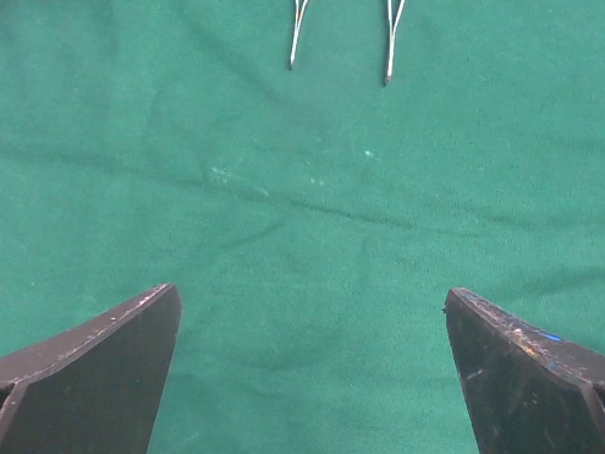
Is the spot at (319, 9) nearer the camera than the spot at (99, 387), or is it the reverse? Answer: the spot at (99, 387)
Of the two, the spot at (494, 245) and the spot at (64, 425), which one is farther back? Answer: the spot at (494, 245)
Between the spot at (356, 419) and the spot at (559, 174), how much farther out is the latter, in cm? Roughly is fine. Answer: approx. 4 centimeters
Camera distance of the spot at (456, 284), in cm? Roughly is fine. Answer: approx. 24 centimeters
